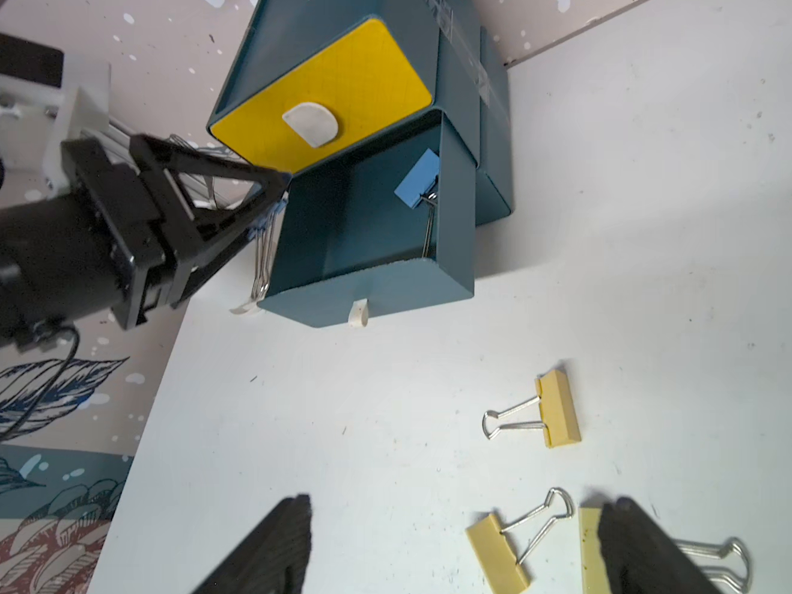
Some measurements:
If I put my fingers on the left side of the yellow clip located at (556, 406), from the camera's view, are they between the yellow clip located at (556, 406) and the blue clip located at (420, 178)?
yes

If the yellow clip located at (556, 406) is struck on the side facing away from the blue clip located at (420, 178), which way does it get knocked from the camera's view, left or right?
left

